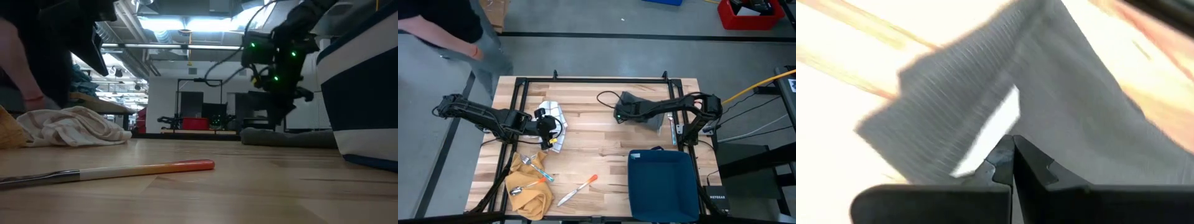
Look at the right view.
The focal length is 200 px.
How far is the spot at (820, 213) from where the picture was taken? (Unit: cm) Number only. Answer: 12.4
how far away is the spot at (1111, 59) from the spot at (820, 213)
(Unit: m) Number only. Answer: 0.263
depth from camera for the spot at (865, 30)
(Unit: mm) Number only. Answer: 157
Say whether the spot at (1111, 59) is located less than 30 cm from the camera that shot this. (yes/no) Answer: Yes
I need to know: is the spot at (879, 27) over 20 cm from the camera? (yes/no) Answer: No
